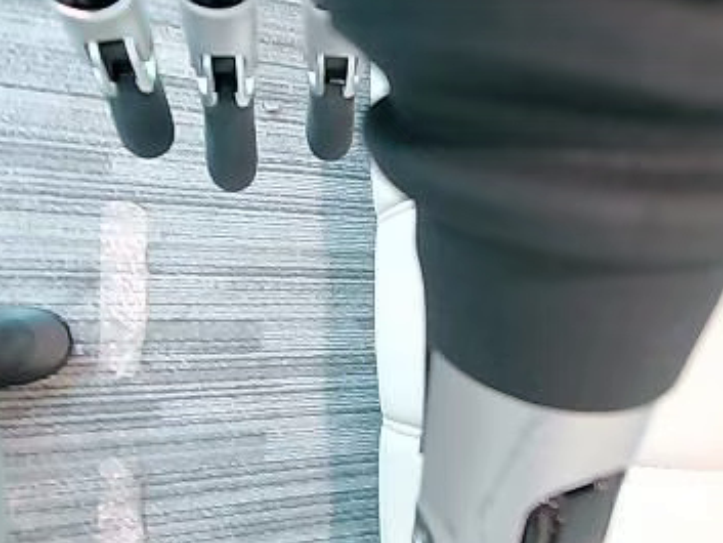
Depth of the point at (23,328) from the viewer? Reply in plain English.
I'd estimate 50.2 centimeters.
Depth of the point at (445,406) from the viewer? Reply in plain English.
I'd estimate 7.4 centimeters.
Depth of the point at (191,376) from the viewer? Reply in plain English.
I'd estimate 57.7 centimeters.
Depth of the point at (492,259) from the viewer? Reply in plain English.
I'd estimate 6.2 centimeters.
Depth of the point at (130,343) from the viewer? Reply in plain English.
I'd estimate 55.6 centimeters.
